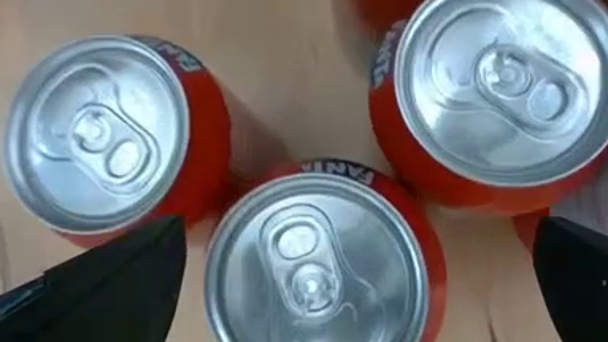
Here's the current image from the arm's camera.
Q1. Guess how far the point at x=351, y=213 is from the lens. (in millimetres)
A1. 123 mm

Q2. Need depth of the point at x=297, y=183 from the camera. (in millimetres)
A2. 125 mm

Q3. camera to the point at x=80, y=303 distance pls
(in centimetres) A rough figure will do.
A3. 7 cm

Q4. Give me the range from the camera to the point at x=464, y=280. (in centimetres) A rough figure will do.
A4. 24 cm

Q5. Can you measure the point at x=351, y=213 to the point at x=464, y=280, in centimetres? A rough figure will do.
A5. 13 cm

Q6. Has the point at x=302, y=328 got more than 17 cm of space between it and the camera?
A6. no

